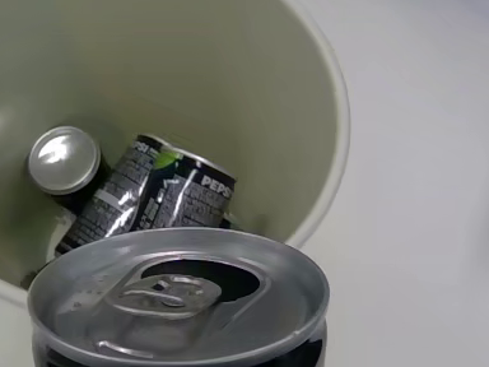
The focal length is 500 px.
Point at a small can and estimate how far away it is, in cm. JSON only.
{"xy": [69, 166], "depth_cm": 34.5}
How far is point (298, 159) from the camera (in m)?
0.277
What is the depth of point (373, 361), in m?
0.419
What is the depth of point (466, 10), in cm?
56.1
